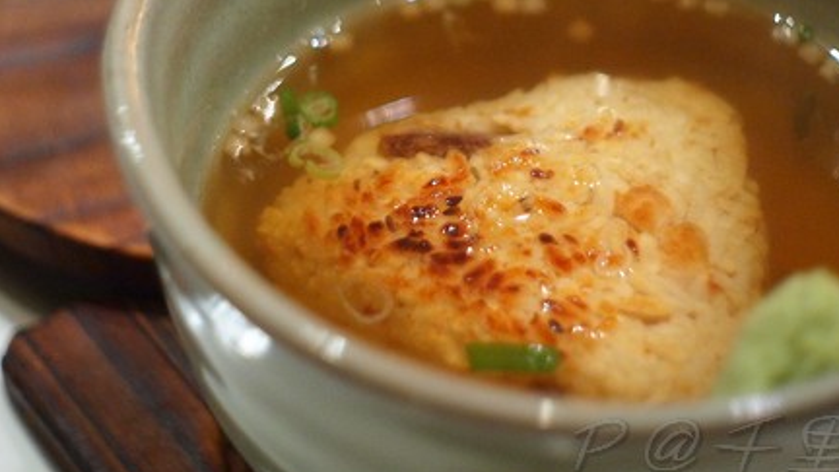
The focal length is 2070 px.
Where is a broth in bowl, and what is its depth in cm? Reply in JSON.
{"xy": [579, 177], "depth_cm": 25.4}
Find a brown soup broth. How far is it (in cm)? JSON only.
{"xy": [632, 30], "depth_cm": 29.9}
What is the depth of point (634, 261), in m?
0.242
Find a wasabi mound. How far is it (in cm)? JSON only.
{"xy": [803, 335], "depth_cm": 20.5}
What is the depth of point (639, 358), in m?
0.232
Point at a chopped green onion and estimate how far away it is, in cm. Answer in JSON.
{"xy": [511, 358], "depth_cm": 23.1}
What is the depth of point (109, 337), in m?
0.270
